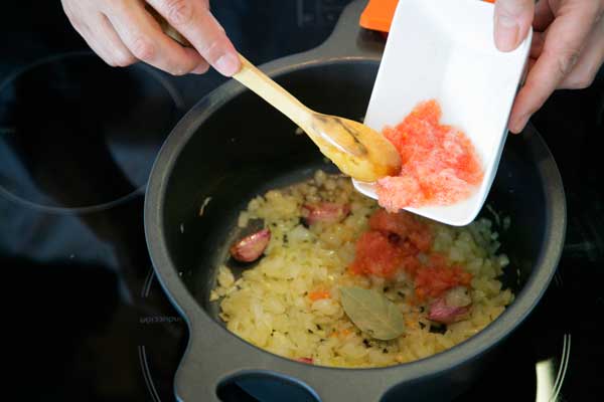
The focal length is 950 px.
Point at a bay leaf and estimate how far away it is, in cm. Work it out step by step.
Pixel: (372, 313)
Endpoints: (340, 289), (402, 333)
Span in the image = sqrt((402 - 340)^2 + (333 - 289)^2) = 76 px
Real span: about 4.6 cm
Depth = focal length * real span / span in the image = 950 * 4.6 / 76 = 57.5 cm
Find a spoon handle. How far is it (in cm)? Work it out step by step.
Pixel: (273, 92)
Endpoints: (239, 56), (309, 121)
Span in the image = sqrt((309 - 239)^2 + (121 - 56)^2) = 96 px
Real span: about 5.6 cm
Depth = focal length * real span / span in the image = 950 * 5.6 / 96 = 55.4 cm
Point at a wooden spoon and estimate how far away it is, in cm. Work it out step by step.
Pixel: (329, 131)
Endpoints: (239, 72), (398, 173)
Span in the image = sqrt((398 - 239)^2 + (173 - 72)^2) = 188 px
Real span: about 11.1 cm
Depth = focal length * real span / span in the image = 950 * 11.1 / 188 = 56.1 cm
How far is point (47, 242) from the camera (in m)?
0.616
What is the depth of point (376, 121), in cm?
60.2
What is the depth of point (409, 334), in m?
0.593
